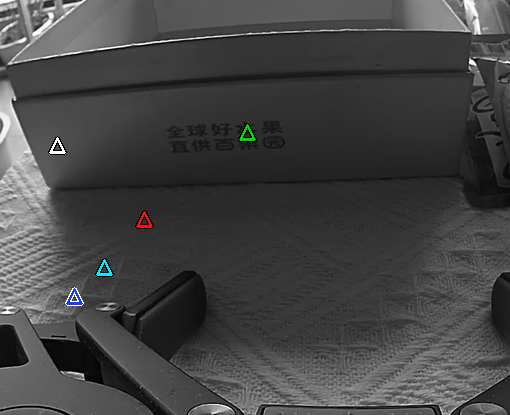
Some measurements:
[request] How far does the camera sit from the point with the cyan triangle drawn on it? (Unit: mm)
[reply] 176mm.
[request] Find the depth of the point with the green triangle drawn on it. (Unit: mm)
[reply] 185mm.
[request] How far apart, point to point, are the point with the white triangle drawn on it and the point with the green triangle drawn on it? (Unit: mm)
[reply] 98mm.
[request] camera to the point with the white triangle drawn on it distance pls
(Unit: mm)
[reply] 211mm.
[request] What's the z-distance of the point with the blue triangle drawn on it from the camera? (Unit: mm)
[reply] 166mm.
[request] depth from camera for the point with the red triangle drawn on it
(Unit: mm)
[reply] 194mm.
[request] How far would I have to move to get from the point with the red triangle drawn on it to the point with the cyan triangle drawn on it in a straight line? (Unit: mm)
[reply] 29mm.
